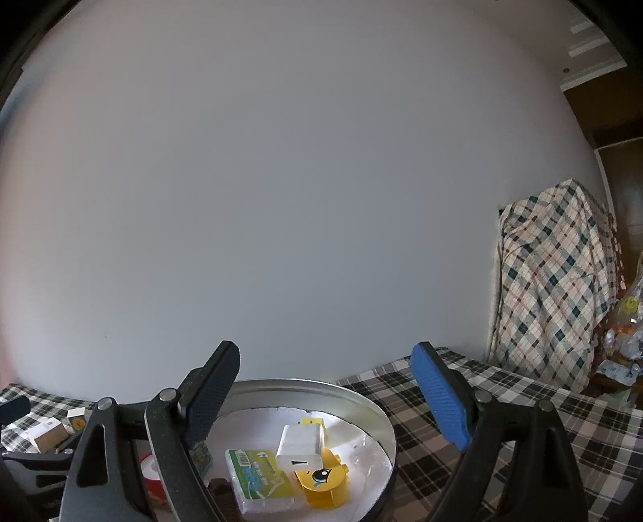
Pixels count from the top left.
The actual distance between pixel (343, 284) and pixel (267, 198) is close to 18.3cm.
The range from the camera to pixel (399, 229) is 42.2cm.
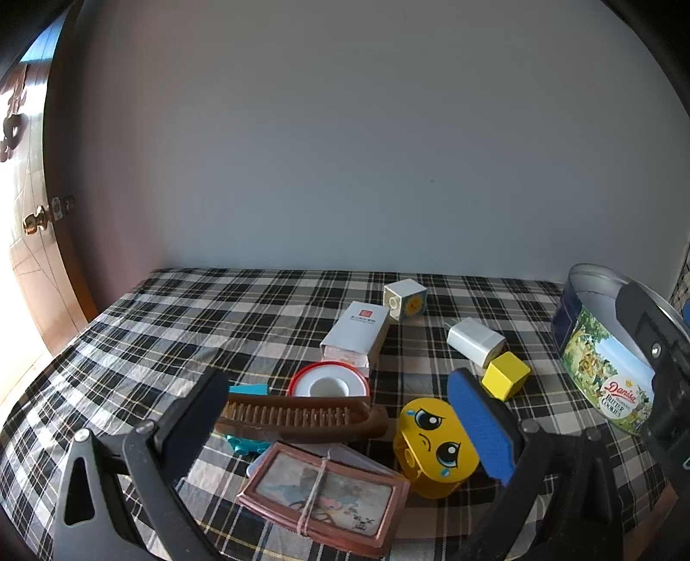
The actual distance between pixel (344, 404) and pixel (274, 233) is close to 30.6cm.
The range from the camera to pixel (327, 420) is 13.5cm.
